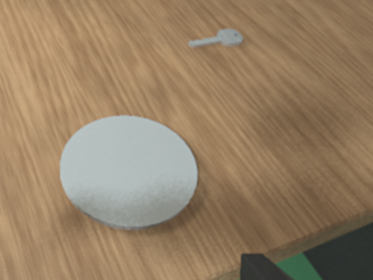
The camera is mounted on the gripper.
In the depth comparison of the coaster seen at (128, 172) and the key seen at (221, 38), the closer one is the coaster.
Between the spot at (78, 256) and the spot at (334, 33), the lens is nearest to the spot at (78, 256).
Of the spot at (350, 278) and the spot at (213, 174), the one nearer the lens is the spot at (213, 174).
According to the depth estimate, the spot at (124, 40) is 34.9 cm from the camera.
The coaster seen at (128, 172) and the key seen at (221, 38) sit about 17.7 cm from each other.
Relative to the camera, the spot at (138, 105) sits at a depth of 29.9 cm.
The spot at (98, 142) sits 26.2 cm from the camera.
